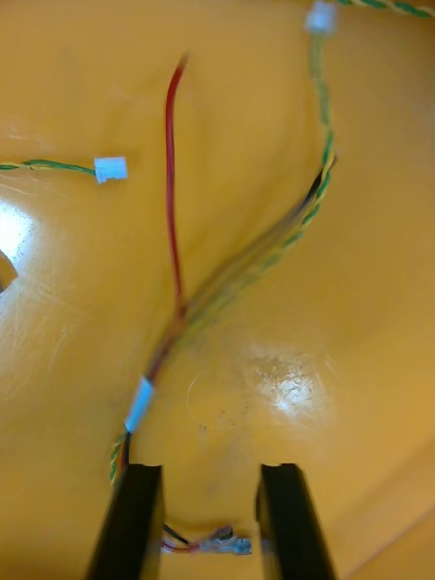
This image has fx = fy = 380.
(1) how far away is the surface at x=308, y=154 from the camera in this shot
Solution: ~10.8 cm
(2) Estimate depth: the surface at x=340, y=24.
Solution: ~9.5 cm
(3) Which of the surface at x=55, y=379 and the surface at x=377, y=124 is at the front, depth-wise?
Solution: The surface at x=377, y=124
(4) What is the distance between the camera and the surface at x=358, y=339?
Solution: ~13.7 cm
